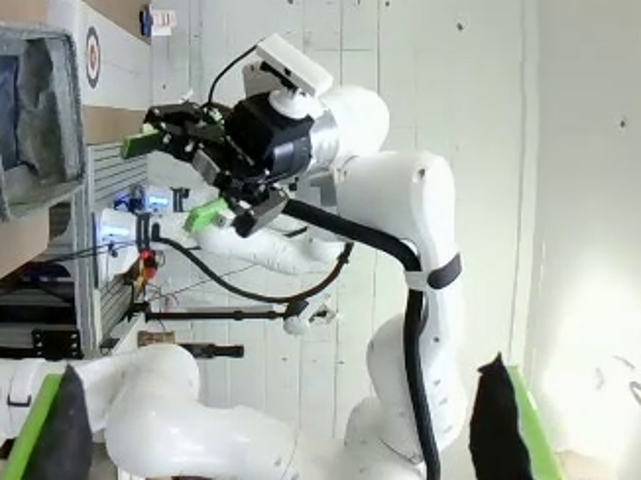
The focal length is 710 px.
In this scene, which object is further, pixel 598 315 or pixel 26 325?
pixel 598 315

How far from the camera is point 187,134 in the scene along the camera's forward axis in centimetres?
64.7

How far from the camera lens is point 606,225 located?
2.987m

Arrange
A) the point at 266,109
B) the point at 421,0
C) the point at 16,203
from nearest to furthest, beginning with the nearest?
the point at 266,109 → the point at 16,203 → the point at 421,0

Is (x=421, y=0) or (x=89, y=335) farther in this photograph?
(x=421, y=0)

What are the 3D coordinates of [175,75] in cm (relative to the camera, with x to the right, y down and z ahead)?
(-73.9, -84.9, 355.9)

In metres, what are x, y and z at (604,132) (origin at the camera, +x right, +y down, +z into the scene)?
(1.274, -0.458, 2.988)

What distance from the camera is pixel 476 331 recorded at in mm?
3985

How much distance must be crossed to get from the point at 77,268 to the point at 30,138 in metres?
1.142

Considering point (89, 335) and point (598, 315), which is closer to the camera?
point (89, 335)

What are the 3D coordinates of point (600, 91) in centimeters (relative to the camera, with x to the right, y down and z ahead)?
(127.2, -64.6, 299.8)

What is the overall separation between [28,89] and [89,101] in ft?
3.645

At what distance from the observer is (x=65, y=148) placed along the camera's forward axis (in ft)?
3.096

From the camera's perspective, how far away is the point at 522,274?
154.21 inches

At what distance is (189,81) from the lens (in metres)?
3.573

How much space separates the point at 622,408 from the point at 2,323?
243.7 centimetres

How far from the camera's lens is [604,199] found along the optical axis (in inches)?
118.24

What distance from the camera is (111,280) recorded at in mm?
2243

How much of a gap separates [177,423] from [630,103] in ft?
8.307

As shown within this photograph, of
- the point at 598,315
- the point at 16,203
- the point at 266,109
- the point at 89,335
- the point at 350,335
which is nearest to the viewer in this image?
the point at 266,109

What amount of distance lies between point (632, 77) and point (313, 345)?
2.197 metres

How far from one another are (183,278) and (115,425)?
7.969 feet

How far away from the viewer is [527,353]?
3.867 m
